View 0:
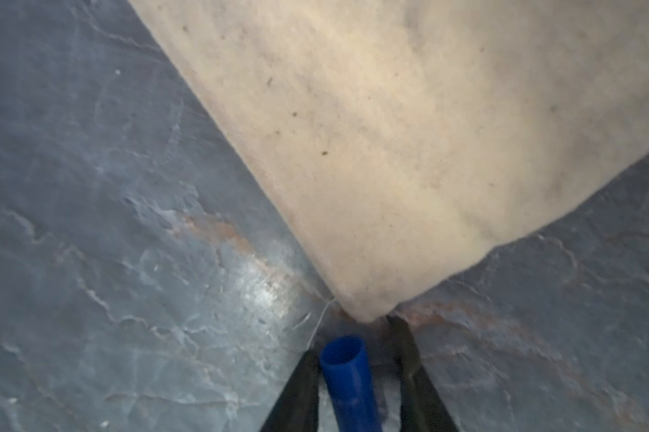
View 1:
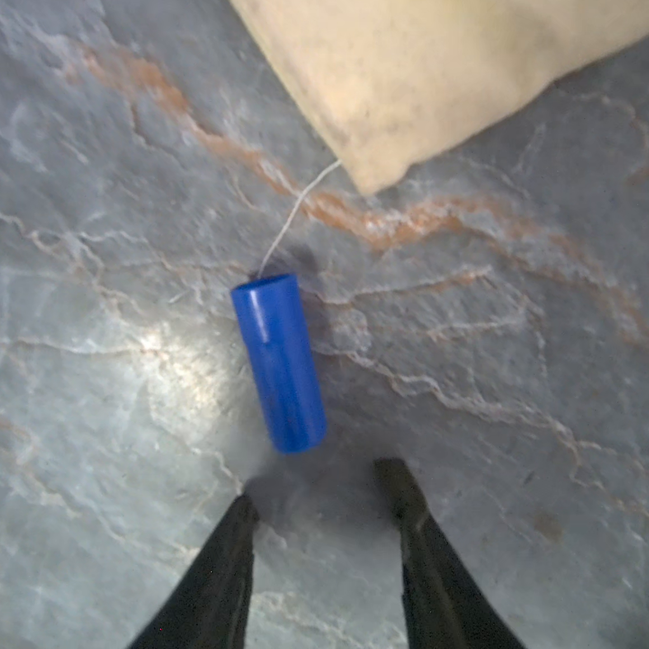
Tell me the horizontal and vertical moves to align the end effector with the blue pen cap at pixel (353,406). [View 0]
Left 0.0 centimetres, down 0.2 centimetres
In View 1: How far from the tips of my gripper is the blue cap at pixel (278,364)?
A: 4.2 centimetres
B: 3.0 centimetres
A
